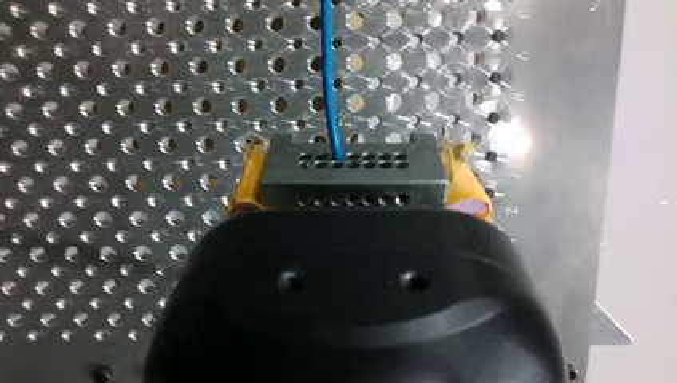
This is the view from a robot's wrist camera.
The distance between the lens and the connector located at 352,171 is 11.9cm.
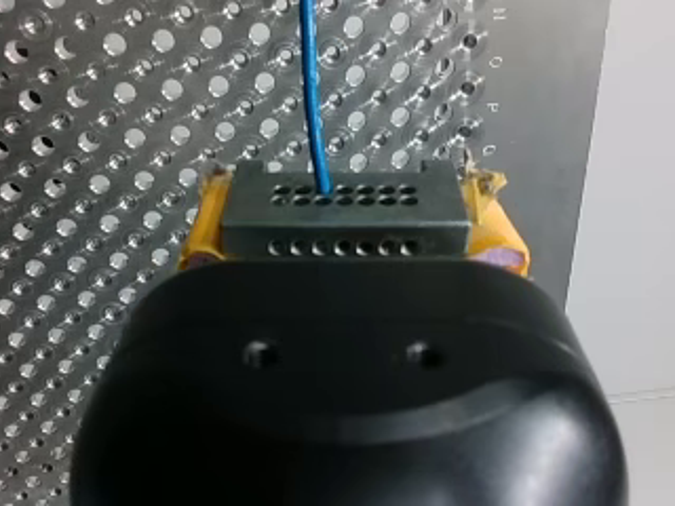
The distance between the lens and the connector located at 342,226 is 12.6cm.
